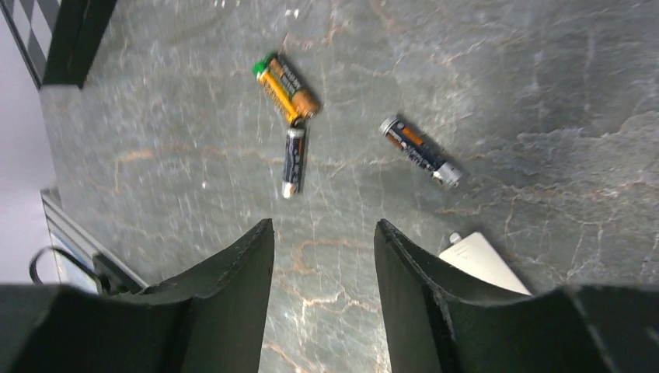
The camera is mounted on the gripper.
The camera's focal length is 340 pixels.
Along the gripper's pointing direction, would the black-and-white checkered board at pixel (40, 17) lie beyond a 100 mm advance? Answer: yes
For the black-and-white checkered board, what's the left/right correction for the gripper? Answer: left: 247 mm
